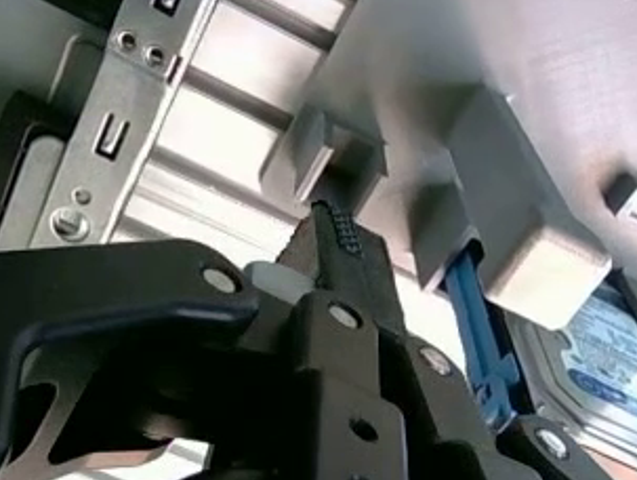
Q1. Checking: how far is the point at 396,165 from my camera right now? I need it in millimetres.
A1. 379

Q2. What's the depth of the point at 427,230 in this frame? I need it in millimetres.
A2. 384

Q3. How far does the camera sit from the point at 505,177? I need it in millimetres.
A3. 290

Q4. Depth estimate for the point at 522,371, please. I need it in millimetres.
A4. 275

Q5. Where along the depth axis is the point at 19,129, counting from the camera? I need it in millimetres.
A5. 199

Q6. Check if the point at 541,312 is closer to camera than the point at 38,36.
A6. No

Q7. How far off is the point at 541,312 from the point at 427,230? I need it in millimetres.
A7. 137

